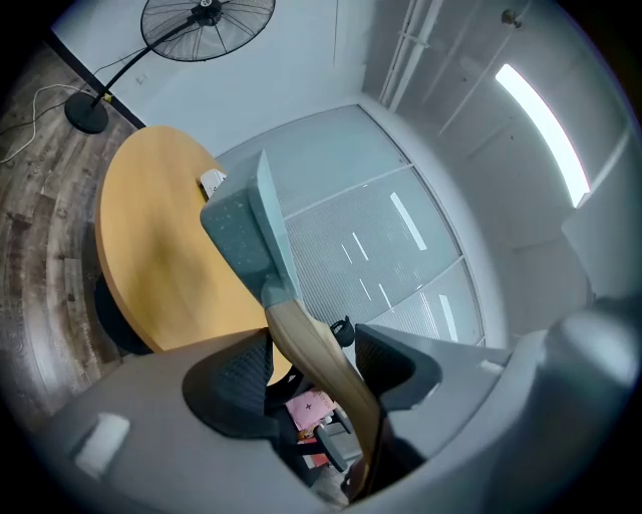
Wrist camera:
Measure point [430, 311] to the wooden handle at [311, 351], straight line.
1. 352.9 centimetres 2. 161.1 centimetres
2.
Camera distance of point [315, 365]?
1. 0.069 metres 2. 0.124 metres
1.
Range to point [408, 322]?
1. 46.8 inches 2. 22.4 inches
1.
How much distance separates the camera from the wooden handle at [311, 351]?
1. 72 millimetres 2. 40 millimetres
1.
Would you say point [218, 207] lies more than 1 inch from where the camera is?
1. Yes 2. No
1.
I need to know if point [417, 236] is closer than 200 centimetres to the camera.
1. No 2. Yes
2.
